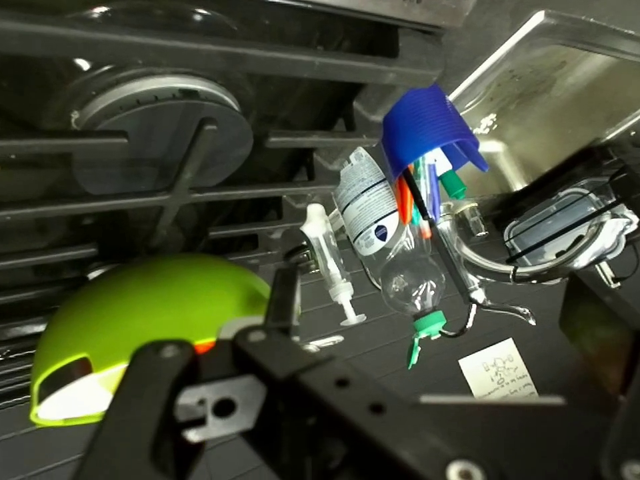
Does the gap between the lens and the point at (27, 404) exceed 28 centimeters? Yep.
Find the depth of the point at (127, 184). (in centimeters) Somewhere near 30.0 centimeters.
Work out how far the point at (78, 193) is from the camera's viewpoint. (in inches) I'd say 11.4 inches.
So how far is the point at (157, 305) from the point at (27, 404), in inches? 16.0 inches
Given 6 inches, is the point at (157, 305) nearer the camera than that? Nope.
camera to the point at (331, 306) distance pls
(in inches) Close to 33.4 inches.
